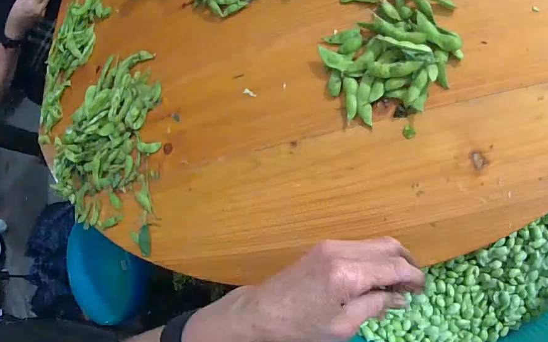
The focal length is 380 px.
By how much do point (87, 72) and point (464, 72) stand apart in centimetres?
53.4

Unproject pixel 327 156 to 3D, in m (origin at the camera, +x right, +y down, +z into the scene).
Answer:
(0.049, -0.013, 0.344)

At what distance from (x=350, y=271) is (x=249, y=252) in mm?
151

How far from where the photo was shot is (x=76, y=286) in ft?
4.137

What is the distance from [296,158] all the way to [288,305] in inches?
5.99

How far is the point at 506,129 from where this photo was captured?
276mm

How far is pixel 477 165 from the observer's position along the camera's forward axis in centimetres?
28.3

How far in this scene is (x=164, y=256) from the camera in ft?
1.355

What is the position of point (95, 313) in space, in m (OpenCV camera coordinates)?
(-0.700, 0.533, 1.258)

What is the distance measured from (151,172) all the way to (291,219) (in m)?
0.189

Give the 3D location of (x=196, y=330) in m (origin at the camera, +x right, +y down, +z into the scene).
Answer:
(-0.063, 0.120, 0.268)

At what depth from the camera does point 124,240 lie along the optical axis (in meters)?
0.445

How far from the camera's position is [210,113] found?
0.412 metres

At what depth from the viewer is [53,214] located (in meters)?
1.437

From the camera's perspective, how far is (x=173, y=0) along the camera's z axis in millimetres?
477

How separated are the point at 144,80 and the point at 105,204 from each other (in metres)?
0.168

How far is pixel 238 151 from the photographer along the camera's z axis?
389 millimetres
